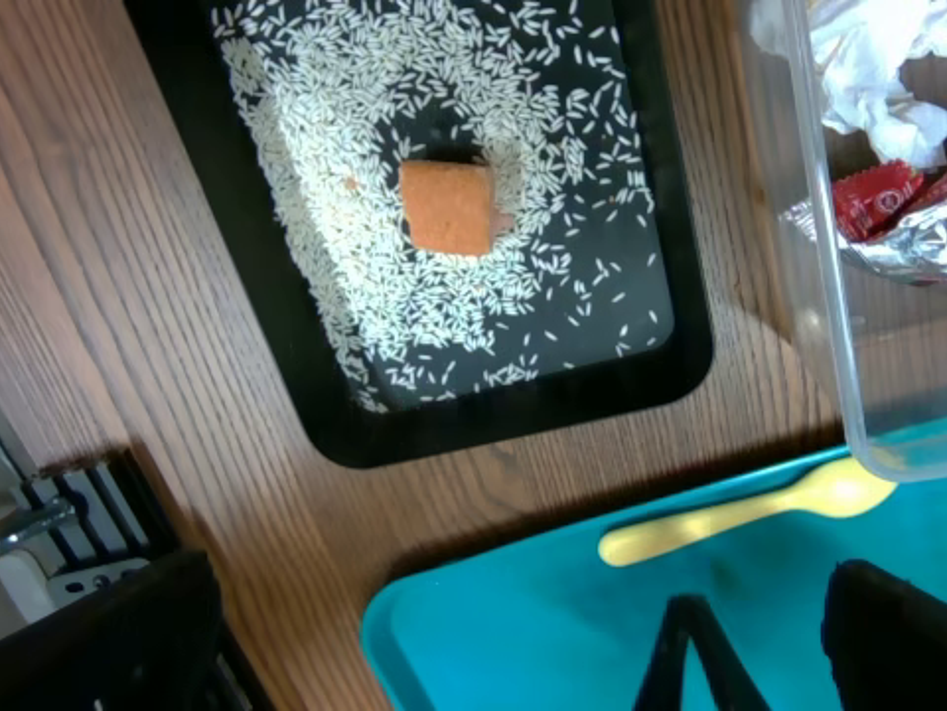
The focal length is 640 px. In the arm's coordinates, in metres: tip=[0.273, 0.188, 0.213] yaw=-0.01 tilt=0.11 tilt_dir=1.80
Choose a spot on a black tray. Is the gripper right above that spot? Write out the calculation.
Black tray: at (504, 411)
Going straight down, the gripper lands at: (534, 272)
Error right in the image ≈ -0.013 m
Error up in the image ≈ -0.066 m
Image right, in the arm's axes = (cos(yaw), sin(yaw)) = (cos(-0.01), sin(-0.01)) = (1.000, -0.010)
Image up, in the arm's axes = (-sin(yaw), cos(yaw)) = (0.010, 1.000)
Move = error right · image right + error up · image up = -0.013 · (1.000, -0.010) + (-0.066) · (0.010, 1.000) = (-0.014, -0.066) m
Goal = tip + move = (0.273, 0.188) + (-0.014, -0.066) = (0.259, 0.122) m
Length of the move = √((-0.014)² + (-0.066)²) = 0.067 m
Lined up (within 0.02 m)? 0.067 ≥ 0.02, so no
